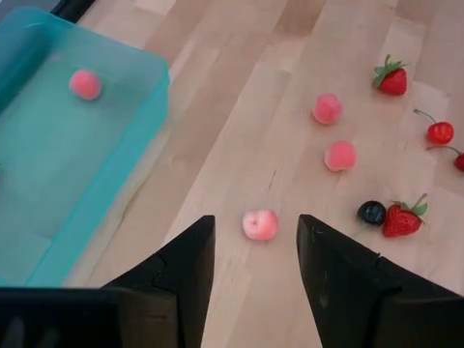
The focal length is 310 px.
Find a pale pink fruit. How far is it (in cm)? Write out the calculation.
Position in the image: (259, 221)
Edge pixels: (243, 225), (277, 225)
Apparent span = 277 − 243 = 34 px
Real span ≈ 3.3 cm
Depth = focal length × real span / apparent span = 310 × 3.3 / 34 = 30.1 cm
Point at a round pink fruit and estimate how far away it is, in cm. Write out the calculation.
Position in the image: (85, 85)
Edge pixels: (80, 95), (92, 72)
Apparent span = √((92 − 80)² + (95 − 72)²) = 26 px
Real span ≈ 2.9 cm
Depth = focal length × real span / apparent span = 310 × 2.9 / 26 = 34.6 cm
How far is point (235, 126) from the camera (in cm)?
35.9
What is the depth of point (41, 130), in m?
0.347
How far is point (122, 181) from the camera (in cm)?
32.4
